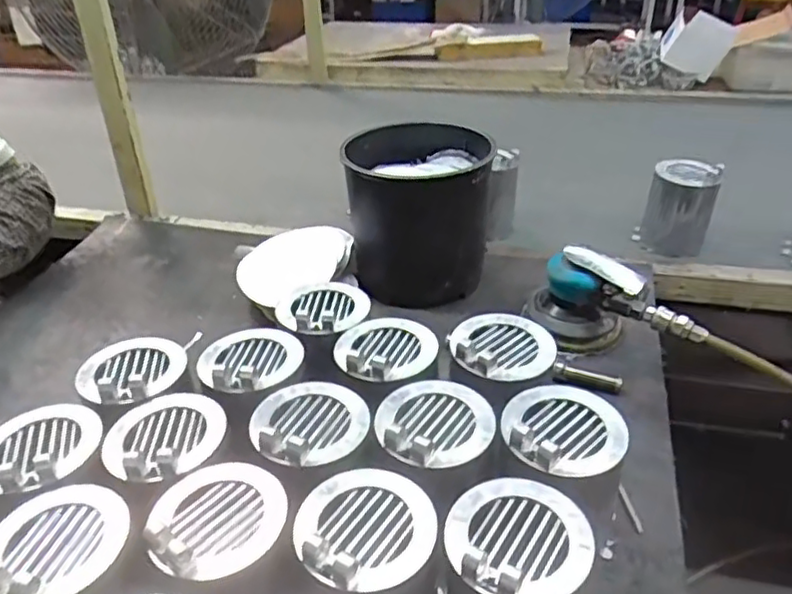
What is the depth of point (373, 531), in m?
0.399
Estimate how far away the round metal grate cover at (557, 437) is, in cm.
46.9
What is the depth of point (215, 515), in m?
0.413
